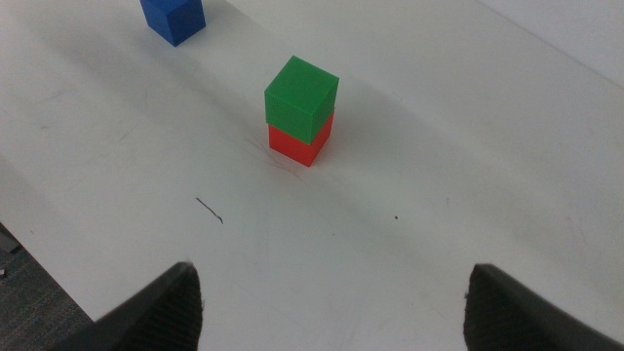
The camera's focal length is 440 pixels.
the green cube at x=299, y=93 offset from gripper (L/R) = 0.017 m to the left
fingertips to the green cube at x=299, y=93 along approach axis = 0.296 m
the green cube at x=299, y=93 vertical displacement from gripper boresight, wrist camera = 0.007 m up
